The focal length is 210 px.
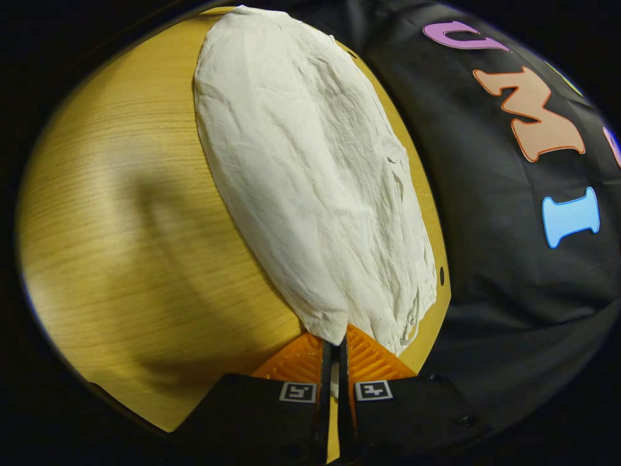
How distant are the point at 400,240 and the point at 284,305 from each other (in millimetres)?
127

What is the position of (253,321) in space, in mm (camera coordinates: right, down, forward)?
(-31, 52, 98)

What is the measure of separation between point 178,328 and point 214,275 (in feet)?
0.115

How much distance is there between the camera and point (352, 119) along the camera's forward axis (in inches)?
6.78

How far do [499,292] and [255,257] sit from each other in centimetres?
73.9

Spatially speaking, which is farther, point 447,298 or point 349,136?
point 447,298

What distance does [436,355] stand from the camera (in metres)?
0.513

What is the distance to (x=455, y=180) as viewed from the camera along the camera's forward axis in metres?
0.510

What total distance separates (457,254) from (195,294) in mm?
697

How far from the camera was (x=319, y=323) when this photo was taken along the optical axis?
11.2 centimetres

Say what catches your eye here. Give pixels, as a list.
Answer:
- trousers (310,174)

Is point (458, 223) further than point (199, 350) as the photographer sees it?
Yes

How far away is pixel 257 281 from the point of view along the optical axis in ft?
0.346

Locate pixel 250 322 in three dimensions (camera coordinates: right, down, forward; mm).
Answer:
(-32, 52, 96)

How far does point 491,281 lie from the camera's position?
17.99 inches

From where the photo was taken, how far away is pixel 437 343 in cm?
55.1

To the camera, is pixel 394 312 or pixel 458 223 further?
pixel 458 223

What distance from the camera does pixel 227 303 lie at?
0.299ft
